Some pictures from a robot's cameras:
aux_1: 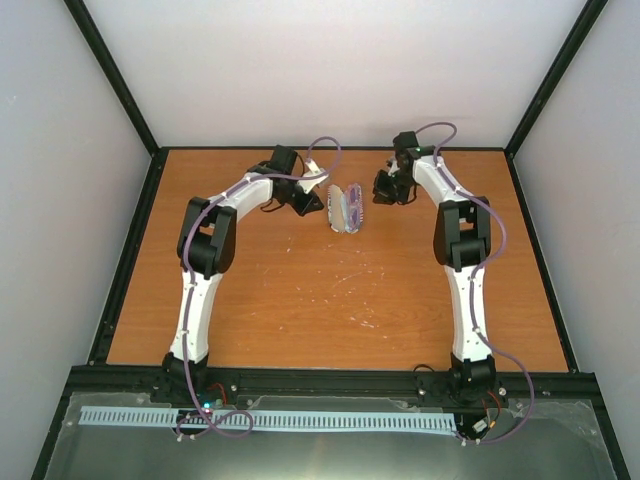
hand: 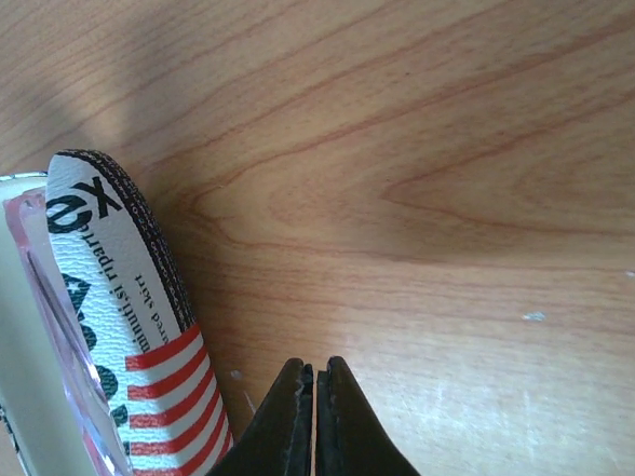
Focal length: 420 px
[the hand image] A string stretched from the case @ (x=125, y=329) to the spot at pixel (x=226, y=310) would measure 5.0 cm.
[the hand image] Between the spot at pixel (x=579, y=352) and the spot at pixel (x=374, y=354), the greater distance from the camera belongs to the spot at pixel (x=374, y=354).
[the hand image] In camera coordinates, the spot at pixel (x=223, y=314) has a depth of 14.7 cm.
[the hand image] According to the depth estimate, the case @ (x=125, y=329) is 9.7 cm from the camera.
